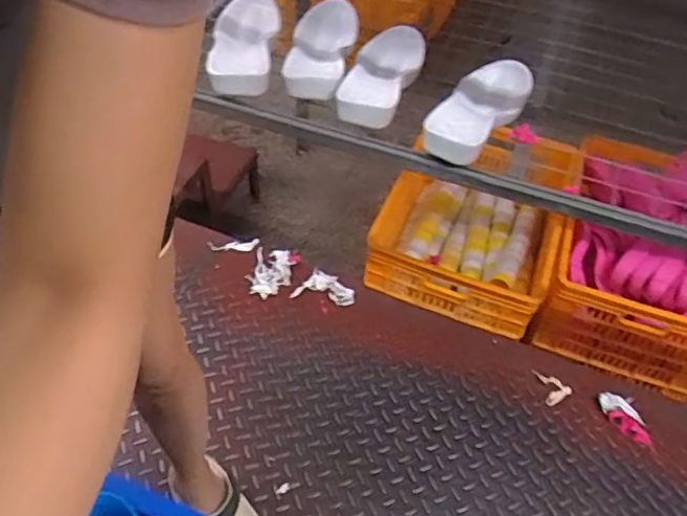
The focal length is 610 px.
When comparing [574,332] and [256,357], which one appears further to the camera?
[574,332]

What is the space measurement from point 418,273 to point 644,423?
2.023 feet

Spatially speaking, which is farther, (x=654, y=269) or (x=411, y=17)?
(x=411, y=17)

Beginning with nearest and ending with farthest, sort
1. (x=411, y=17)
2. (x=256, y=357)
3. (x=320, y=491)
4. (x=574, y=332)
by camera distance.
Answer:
(x=320, y=491) < (x=256, y=357) < (x=574, y=332) < (x=411, y=17)

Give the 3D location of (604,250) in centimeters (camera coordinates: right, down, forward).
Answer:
(65.5, -1.8, 152.8)

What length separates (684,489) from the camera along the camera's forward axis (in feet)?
3.450

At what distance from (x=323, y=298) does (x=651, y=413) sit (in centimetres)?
65.1

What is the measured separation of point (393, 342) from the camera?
1.243 m

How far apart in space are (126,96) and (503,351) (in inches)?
42.71

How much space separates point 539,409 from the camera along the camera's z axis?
1.131m

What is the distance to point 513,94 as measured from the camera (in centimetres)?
111.5

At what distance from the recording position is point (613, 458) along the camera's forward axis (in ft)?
3.531

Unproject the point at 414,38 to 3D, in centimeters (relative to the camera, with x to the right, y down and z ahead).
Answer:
(13.8, -42.5, 118.0)

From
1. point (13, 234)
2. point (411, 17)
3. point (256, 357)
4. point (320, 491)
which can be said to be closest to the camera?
point (13, 234)

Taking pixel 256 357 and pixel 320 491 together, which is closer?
pixel 320 491

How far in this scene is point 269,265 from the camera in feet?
4.285

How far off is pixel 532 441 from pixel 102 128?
3.405 ft

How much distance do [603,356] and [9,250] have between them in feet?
5.024

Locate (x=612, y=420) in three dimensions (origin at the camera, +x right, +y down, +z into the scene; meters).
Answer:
(0.495, 0.298, 1.124)

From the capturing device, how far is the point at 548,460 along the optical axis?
106.9 centimetres

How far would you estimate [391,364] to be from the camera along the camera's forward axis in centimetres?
118.7

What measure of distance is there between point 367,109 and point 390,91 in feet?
0.169

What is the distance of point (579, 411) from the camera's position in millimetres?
1133
